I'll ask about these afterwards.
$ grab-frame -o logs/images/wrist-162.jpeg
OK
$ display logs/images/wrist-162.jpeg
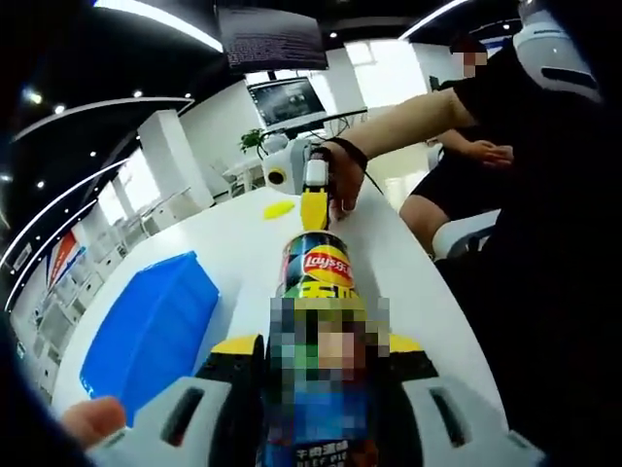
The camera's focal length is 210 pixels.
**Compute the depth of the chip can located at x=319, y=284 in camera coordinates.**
approx. 12.5 centimeters

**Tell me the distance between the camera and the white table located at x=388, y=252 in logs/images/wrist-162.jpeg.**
approx. 22.9 centimeters

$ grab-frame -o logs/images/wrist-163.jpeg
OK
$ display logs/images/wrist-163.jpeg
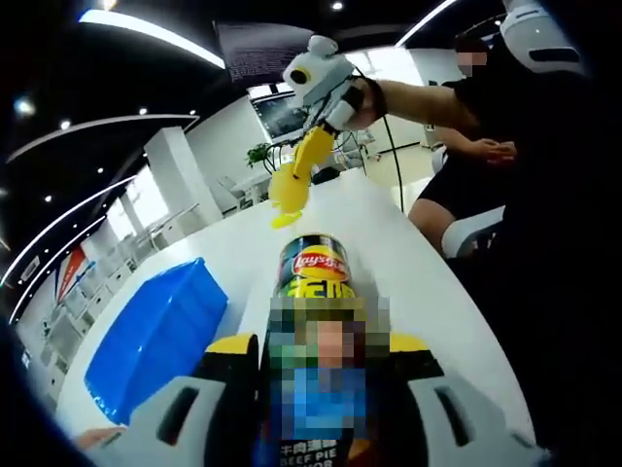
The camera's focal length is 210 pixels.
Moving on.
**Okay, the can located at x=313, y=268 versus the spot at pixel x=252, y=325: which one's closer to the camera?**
the can located at x=313, y=268

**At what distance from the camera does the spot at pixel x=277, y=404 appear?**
approx. 6.2 centimeters

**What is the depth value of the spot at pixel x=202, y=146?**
approx. 417.0 centimeters

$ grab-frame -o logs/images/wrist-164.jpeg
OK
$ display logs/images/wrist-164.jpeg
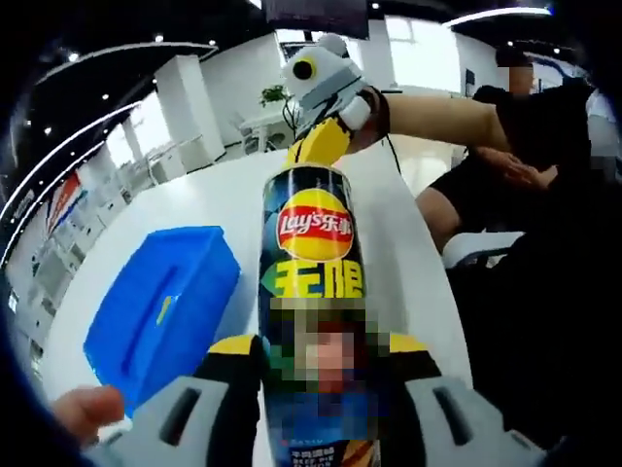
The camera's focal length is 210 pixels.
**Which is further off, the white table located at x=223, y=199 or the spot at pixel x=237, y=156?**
the spot at pixel x=237, y=156

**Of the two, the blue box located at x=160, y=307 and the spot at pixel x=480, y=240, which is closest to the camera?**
the blue box located at x=160, y=307

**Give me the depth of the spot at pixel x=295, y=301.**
approx. 9.1 centimeters

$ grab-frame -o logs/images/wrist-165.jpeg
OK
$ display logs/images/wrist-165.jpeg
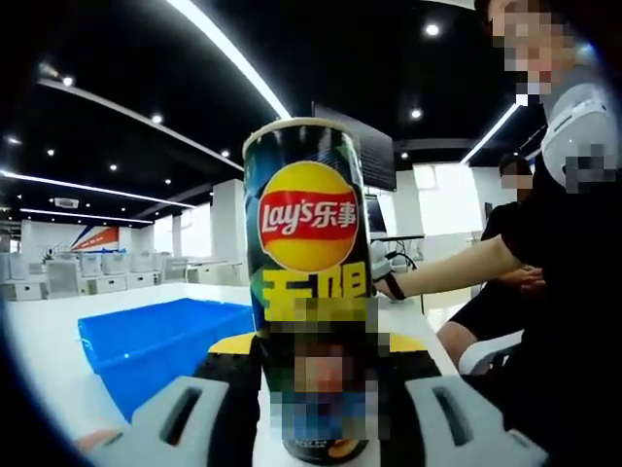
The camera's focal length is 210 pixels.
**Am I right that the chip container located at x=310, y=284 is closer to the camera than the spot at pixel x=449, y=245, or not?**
yes

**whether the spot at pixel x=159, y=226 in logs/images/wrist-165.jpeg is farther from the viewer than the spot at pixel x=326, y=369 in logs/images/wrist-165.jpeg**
yes

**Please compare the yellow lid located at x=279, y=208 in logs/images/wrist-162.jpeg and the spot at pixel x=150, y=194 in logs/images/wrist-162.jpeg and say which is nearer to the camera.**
the yellow lid located at x=279, y=208 in logs/images/wrist-162.jpeg

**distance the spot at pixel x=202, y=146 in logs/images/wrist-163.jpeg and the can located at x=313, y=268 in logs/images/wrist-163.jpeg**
approx. 545.5 centimeters

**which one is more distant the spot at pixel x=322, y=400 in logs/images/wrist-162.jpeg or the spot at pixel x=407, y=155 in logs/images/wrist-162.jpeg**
the spot at pixel x=407, y=155 in logs/images/wrist-162.jpeg

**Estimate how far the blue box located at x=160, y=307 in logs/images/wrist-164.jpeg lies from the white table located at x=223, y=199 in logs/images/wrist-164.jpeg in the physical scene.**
approx. 28.7 centimeters

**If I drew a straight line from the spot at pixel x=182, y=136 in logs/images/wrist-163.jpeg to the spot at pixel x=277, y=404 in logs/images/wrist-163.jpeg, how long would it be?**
approx. 518.0 centimeters

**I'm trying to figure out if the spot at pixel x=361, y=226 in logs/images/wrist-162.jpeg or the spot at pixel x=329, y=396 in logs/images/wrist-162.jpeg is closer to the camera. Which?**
the spot at pixel x=329, y=396 in logs/images/wrist-162.jpeg

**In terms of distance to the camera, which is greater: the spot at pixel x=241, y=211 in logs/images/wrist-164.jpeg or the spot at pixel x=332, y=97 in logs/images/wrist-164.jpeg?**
the spot at pixel x=241, y=211 in logs/images/wrist-164.jpeg

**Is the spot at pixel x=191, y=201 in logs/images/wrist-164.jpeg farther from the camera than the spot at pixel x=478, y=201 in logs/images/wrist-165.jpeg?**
no

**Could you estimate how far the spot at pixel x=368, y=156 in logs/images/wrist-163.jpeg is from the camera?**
approx. 396.9 centimeters

